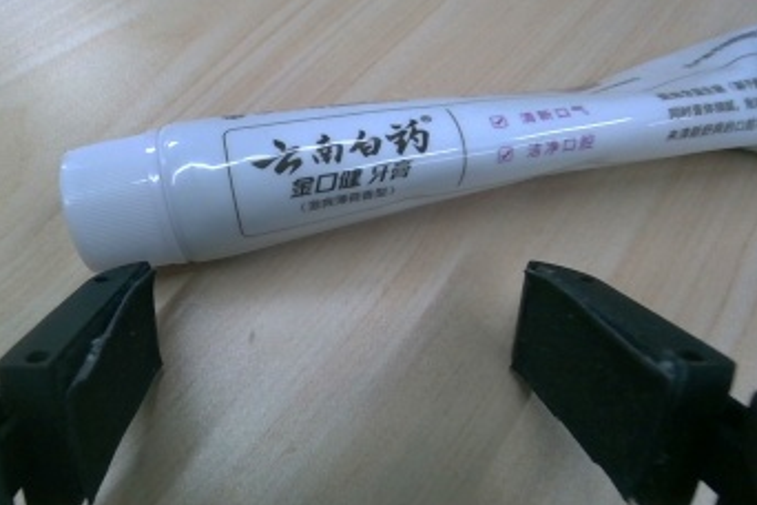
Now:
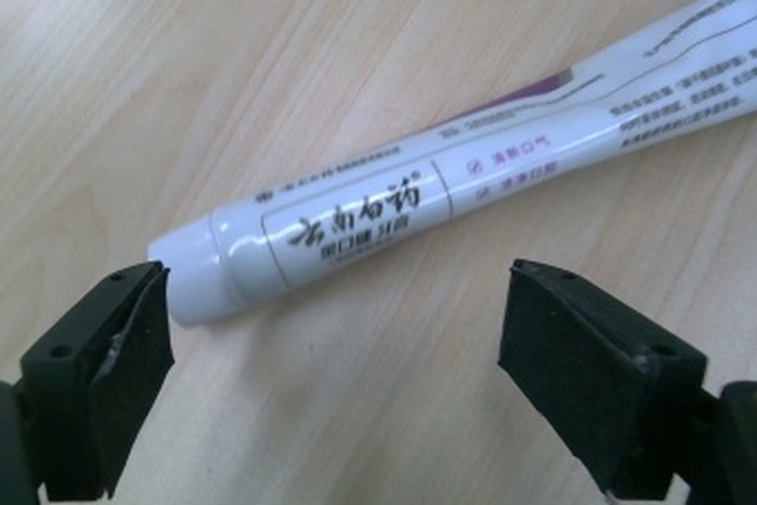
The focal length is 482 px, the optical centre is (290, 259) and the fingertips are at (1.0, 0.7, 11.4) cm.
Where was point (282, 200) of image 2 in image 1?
[255, 120]
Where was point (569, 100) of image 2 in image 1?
[603, 92]
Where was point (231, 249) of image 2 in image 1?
[177, 171]
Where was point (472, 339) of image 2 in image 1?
[470, 343]
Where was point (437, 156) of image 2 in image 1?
[454, 106]
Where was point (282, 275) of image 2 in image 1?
[237, 215]
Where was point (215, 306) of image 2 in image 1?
[140, 245]
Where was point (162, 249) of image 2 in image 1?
[85, 158]
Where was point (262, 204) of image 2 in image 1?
[228, 121]
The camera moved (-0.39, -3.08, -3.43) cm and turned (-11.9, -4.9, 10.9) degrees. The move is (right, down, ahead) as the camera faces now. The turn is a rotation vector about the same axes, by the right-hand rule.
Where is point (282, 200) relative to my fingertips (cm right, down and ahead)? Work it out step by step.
Same point in image 1: (255, 120)
Lens distortion: small
Corrected for the turn = (255, 120) rotated by (11.9, 4.9, -10.9) degrees = (257, 11)
Shift in y = 11 − 200 = -189 px
Pixels from centre = 11 − 259 = -248 px
Depth = (focal length × move down − pixels from centre × move ahead) ÷ shift = (482 × (-3.08) − (-248) × (-3.43)) ÷ (-189) = (-1484.56 − 850.64) ÷ (-189) = -2335.2 ÷ (-189) = 12.4 cm
Right of the camera = (x − centre x) × depth ÷ focal length = (282 − 290) × 12.4 ÷ 482 = -0.2 cm
Down from the camera = (y − centre y) × depth ÷ focal length = (200 − 259) × 12.4 ÷ 482 = -1.5 cm
Offset = (right, down, depth) − fingertips = (-0.2, -1.5, 12.4) − (1.0, 0.7, 11.4) = (-1.2, -2.2, 1.0) cm
Between the fingers? no
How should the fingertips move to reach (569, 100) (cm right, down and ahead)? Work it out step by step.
Same point in image 1: (603, 92)
Lens distortion: small
Corrected for the turn = (603, 92) rotated by (11.9, 4.9, -10.9) degrees = (653, -121)
Shift in y = -121 − 100 = -221 px
Pixels from centre = -121 − 259 = -380 px
Depth = (focal length × move down − pixels from centre × move ahead) ÷ shift = (482 × (-3.08) − (-380) × (-3.43)) ÷ (-221) = (-1484.56 − 1303.4) ÷ (-221) = -2787.96 ÷ (-221) = 12.6 cm
Right of the camera = (x − centre x) × depth ÷ focal length = (569 − 290) × 12.6 ÷ 482 = 7.3 cm
Down from the camera = (y − centre y) × depth ÷ focal length = (100 − 259) × 12.6 ÷ 482 = -4.2 cm
Offset = (right, down, depth) − fingertips = (7.3, -4.2, 12.6) − (1.0, 0.7, 11.4) = (6.3, -4.9, 1.2) cm
Between the fingers? no
